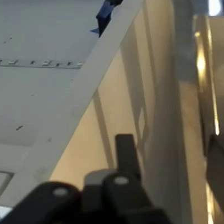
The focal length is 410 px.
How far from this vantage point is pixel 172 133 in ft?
1.707

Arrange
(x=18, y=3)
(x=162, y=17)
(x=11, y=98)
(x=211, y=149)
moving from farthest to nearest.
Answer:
(x=18, y=3) → (x=162, y=17) → (x=11, y=98) → (x=211, y=149)

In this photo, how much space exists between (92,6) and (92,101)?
0.699 ft

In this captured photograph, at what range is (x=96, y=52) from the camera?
0.285 metres

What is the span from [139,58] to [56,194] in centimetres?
24.3

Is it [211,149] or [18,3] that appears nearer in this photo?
[211,149]

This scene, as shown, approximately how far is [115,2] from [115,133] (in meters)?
0.120

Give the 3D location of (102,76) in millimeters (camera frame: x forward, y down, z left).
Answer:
(261, -22, 6)

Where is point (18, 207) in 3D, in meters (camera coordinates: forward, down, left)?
(0.110, 0.026, 0.025)

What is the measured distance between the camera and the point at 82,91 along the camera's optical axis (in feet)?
0.817

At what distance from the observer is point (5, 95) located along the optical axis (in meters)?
0.319

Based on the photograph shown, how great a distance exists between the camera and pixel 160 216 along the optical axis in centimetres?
10.1

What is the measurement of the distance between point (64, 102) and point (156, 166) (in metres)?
0.209

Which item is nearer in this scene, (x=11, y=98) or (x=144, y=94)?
(x=11, y=98)

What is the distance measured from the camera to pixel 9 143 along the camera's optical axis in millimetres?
274

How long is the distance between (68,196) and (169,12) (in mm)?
375

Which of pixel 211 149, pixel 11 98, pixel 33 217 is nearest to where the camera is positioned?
pixel 33 217

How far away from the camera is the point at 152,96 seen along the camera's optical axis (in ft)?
1.313

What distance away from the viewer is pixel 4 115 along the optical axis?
29.9 cm

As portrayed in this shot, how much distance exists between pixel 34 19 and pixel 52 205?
344mm

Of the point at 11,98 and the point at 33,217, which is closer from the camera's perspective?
the point at 33,217

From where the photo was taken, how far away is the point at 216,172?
16.0 centimetres

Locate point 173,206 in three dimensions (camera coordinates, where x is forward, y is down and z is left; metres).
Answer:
(0.523, 0.120, -0.077)
